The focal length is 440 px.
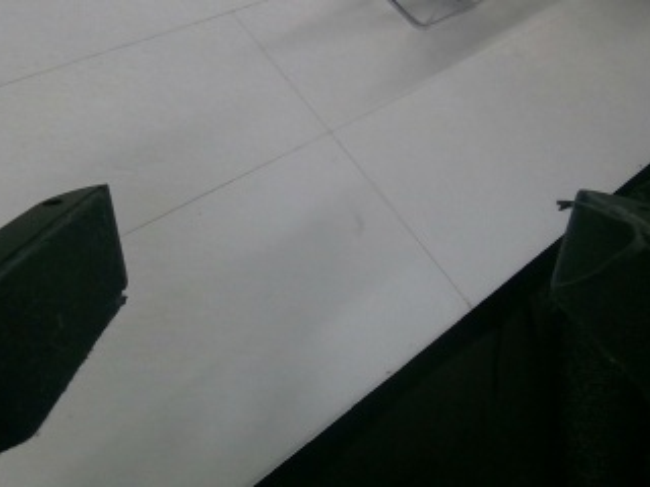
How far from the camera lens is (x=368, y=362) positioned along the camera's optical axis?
178 millimetres

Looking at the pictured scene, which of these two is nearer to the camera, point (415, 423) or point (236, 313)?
point (236, 313)

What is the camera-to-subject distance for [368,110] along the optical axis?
9.11 inches

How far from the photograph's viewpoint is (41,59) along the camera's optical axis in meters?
0.200

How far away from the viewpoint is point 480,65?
265 millimetres

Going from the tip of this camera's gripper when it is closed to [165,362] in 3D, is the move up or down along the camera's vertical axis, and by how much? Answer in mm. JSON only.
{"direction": "down", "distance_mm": 48}

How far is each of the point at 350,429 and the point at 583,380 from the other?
0.125 m

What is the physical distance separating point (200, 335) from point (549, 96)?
0.242 m

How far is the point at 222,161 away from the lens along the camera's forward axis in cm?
20.0

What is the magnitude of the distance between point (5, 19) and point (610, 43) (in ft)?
1.185

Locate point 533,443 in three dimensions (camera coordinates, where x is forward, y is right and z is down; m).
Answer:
(0.237, 0.111, 0.107)

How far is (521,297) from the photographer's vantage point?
10.64 inches

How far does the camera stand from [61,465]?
14.0 cm

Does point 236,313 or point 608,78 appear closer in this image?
point 236,313

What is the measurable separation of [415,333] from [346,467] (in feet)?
0.250

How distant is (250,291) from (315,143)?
0.269ft

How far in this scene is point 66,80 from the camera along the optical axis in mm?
198

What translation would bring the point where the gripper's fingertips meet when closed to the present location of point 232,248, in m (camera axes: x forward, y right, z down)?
(0.076, -0.040, 0.007)

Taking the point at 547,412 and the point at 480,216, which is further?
the point at 547,412

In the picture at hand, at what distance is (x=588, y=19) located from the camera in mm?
309

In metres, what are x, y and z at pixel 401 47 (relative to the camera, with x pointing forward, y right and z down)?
(0.256, 0.044, -0.113)

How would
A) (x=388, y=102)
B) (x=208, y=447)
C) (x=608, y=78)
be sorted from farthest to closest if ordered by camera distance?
1. (x=608, y=78)
2. (x=388, y=102)
3. (x=208, y=447)

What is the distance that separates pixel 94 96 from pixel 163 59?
0.039 m

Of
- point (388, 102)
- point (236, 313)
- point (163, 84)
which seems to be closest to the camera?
point (236, 313)

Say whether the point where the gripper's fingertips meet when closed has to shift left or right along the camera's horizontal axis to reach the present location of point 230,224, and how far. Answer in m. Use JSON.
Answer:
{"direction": "left", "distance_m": 0.041}

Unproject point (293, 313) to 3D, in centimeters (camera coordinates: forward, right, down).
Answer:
(17.9, -1.3, 2.8)

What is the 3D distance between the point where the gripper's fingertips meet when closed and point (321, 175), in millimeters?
105
